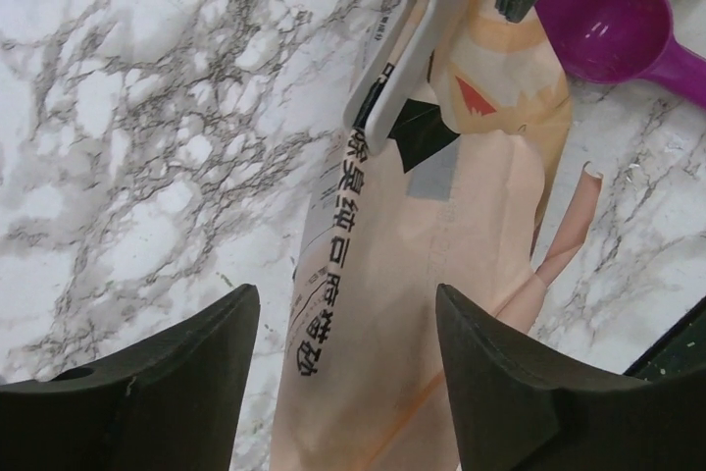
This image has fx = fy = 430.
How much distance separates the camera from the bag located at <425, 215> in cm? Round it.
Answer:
About 17 centimetres.
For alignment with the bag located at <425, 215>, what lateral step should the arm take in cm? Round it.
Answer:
Best guess: 3 centimetres right.
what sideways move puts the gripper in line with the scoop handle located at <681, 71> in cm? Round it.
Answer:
It's 20 centimetres right.
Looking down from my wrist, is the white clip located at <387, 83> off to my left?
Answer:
no
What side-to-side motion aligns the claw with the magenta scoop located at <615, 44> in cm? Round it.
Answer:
Approximately 17 centimetres right.
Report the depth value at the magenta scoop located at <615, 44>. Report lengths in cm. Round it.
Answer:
About 27 centimetres.
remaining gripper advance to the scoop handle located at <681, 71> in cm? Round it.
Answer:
16 centimetres in the pointing direction.
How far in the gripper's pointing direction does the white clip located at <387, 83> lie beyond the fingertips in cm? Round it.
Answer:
6 centimetres.
